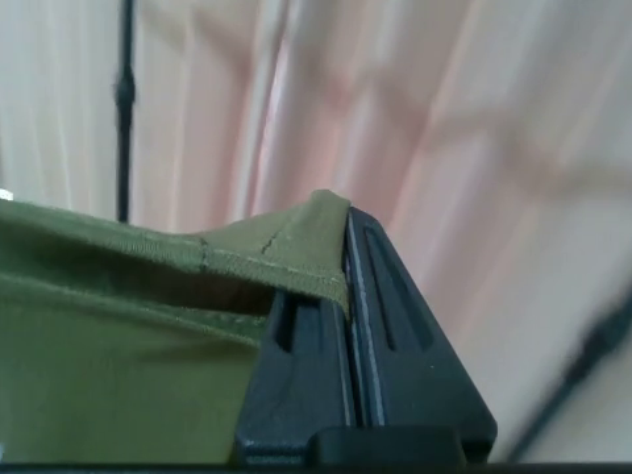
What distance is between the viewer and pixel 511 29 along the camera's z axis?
57.7 cm

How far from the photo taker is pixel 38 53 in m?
1.191

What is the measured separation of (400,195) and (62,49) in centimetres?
101.0

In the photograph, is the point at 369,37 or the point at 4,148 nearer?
the point at 369,37

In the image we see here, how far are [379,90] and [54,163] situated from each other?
1161 millimetres

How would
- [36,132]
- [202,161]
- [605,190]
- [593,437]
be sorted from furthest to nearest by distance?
[36,132], [202,161], [593,437], [605,190]

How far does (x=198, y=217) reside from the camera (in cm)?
108.8

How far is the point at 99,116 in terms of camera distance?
115.8 cm

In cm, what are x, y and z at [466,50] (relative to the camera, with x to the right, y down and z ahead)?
(22.0, -27.0, 62.1)

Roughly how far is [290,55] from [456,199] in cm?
38.3

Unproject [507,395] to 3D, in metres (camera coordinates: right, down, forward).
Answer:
(0.346, 0.286, 0.769)

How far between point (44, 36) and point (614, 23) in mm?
1311

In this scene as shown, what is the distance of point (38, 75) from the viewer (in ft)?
4.041

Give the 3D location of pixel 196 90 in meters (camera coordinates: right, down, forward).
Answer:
(-0.255, -0.316, 0.916)

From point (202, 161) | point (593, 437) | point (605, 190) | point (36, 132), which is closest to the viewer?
point (605, 190)

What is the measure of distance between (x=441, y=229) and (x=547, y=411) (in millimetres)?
327

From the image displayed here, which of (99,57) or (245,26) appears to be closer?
(245,26)

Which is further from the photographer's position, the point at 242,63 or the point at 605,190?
the point at 242,63

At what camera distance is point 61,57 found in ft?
3.772

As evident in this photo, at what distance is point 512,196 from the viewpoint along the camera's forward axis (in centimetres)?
66.7

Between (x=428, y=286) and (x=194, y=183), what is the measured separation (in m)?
0.605

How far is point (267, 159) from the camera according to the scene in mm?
870

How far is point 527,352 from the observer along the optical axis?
2.375ft
